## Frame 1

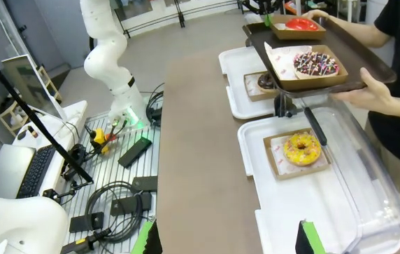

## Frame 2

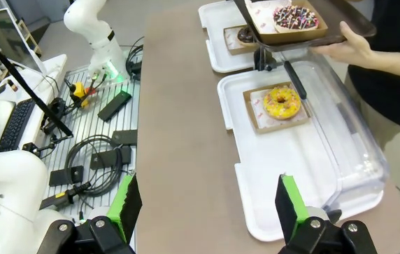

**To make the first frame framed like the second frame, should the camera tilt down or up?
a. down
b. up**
a. down

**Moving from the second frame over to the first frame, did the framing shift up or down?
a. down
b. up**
b. up

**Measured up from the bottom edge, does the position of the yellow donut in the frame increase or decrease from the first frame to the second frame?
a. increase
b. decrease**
a. increase

